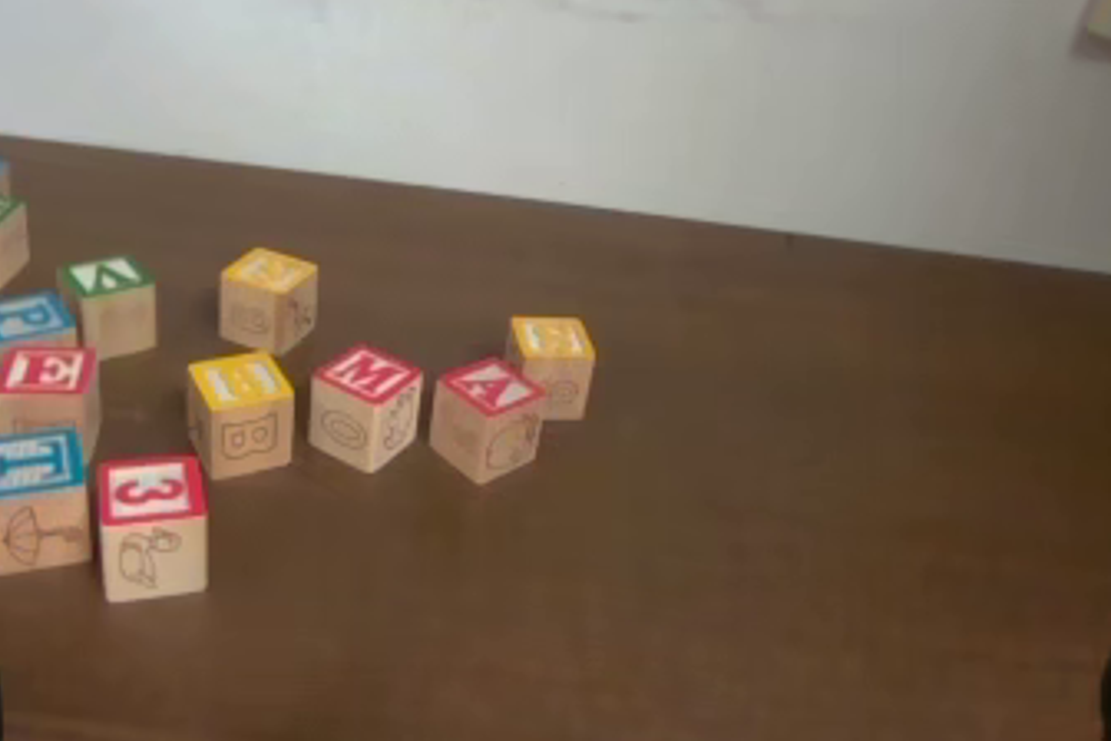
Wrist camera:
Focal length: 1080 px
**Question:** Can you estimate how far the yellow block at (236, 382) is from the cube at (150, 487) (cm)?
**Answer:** Approximately 6.5 centimeters

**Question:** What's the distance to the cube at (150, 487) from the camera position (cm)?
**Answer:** Approximately 32.5 centimeters

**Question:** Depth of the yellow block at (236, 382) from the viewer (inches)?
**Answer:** Approximately 15.0 inches

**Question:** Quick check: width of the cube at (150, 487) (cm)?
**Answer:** Approximately 3.1 centimeters

